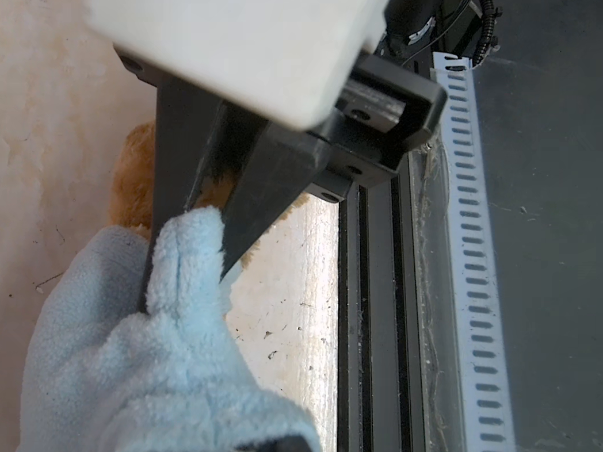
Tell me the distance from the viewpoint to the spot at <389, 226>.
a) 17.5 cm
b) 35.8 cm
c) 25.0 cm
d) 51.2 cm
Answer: b) 35.8 cm
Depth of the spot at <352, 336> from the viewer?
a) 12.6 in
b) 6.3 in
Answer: a) 12.6 in
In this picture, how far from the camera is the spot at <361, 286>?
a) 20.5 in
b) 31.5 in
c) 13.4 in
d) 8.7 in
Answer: c) 13.4 in
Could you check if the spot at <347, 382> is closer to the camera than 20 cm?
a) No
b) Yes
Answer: a) No
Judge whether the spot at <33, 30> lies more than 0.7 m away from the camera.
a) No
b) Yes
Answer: a) No
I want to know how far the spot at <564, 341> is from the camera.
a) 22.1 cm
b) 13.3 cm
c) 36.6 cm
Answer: c) 36.6 cm
